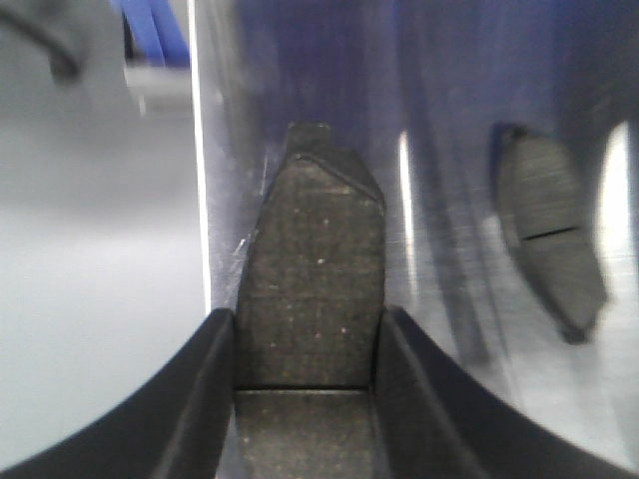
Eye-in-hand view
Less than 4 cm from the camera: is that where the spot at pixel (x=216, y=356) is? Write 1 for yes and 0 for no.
0
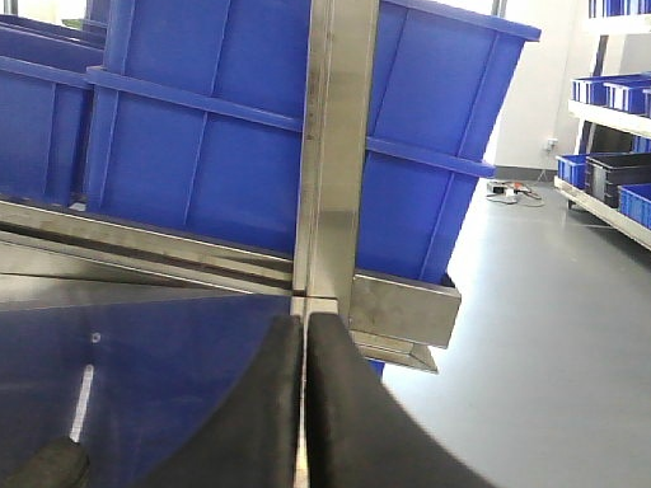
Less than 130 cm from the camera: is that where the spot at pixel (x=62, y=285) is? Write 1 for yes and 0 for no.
1
